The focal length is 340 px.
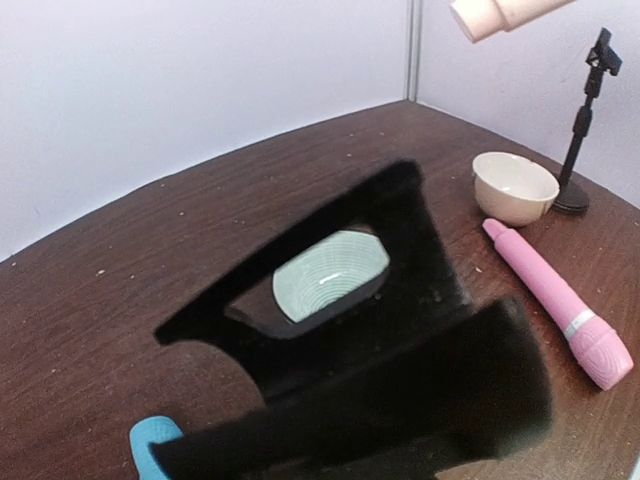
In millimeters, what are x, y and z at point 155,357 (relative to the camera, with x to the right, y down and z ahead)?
(-158, 98, 271)

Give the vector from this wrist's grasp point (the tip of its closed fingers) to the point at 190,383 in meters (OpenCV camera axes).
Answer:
(-0.117, 0.059, 0.160)

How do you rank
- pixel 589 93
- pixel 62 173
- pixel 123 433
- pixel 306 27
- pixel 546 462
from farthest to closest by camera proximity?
pixel 306 27, pixel 62 173, pixel 589 93, pixel 123 433, pixel 546 462

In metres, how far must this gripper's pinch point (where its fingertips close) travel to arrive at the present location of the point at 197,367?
0.211

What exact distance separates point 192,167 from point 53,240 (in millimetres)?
270

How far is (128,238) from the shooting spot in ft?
1.322

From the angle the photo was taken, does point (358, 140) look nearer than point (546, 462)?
No

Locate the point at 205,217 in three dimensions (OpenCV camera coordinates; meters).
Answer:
(-0.163, -0.043, 0.426)

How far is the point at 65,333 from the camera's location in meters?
0.285

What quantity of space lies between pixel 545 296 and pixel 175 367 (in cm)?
35.1

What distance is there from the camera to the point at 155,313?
0.308 metres

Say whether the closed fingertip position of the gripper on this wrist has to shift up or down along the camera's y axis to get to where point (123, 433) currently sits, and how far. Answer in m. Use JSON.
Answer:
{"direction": "down", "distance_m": 0.098}

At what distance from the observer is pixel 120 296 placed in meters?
0.326

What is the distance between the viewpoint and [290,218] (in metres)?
0.417

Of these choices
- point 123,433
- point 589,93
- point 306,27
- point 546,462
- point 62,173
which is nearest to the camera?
point 546,462

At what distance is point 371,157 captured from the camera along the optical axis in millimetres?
533

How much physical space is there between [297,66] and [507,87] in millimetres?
451

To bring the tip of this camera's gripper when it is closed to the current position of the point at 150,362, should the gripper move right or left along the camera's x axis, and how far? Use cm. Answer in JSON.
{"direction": "left", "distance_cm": 16.3}

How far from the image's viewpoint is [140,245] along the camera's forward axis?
1.279ft

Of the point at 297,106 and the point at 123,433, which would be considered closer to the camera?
the point at 123,433

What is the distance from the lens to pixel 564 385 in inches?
9.02

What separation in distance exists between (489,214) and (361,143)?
0.923ft

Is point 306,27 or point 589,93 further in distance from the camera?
point 306,27

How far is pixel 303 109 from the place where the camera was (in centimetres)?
65.4

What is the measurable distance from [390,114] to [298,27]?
0.273 meters

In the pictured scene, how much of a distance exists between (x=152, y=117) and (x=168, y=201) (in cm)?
15.8

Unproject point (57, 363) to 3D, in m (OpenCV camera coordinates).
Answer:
(-0.280, 0.117, 0.256)
